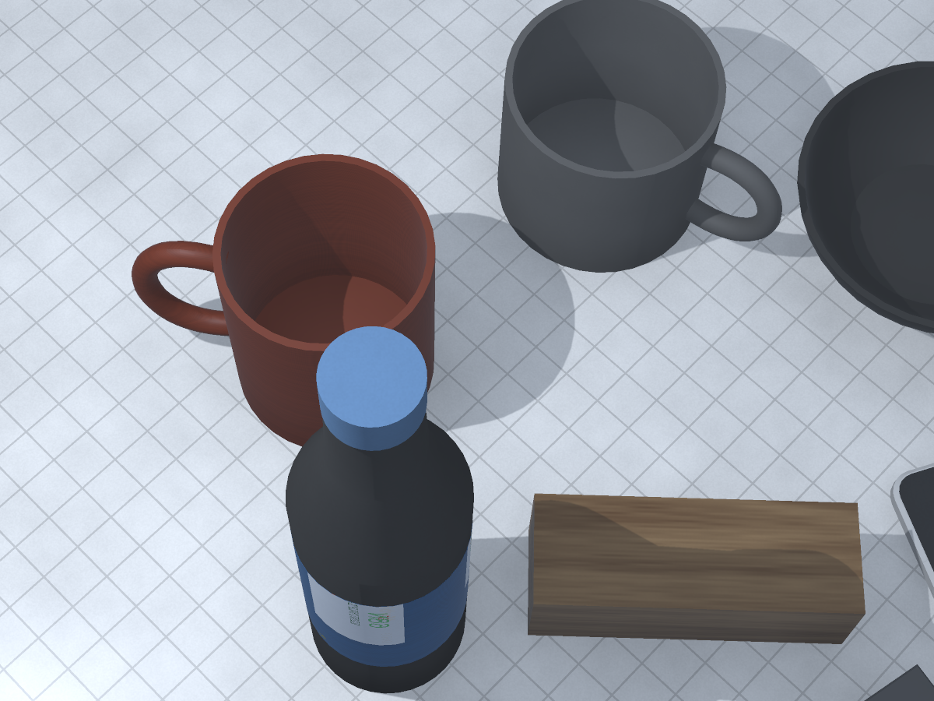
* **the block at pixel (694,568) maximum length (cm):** 12.4
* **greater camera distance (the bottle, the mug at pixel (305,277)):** mug
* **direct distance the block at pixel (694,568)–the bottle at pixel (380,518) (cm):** 17.2
